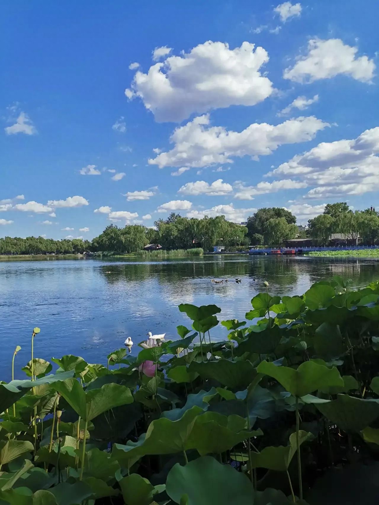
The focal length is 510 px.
The large lotus leaf at pixel (x=302, y=376) — real length in feet? Tell me briefly.
close to 1.5 ft
What's the depth of the large lotus leaf at pixel (x=302, y=376) in this frame in feet? Tell me briefly.
I'd say 8.8 ft.
